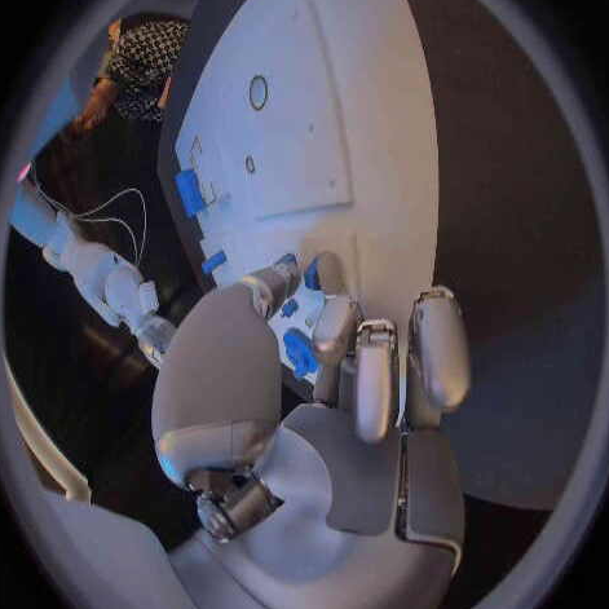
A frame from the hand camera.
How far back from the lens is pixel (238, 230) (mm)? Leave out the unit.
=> 203
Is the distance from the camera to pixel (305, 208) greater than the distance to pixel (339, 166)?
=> yes
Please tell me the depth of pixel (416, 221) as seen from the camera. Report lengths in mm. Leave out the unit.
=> 81
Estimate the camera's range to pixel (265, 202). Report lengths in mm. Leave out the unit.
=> 142
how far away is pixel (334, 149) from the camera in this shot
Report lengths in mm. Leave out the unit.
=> 85
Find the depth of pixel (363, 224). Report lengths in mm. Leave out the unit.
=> 103
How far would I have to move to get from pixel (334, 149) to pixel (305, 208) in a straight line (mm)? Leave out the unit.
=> 41
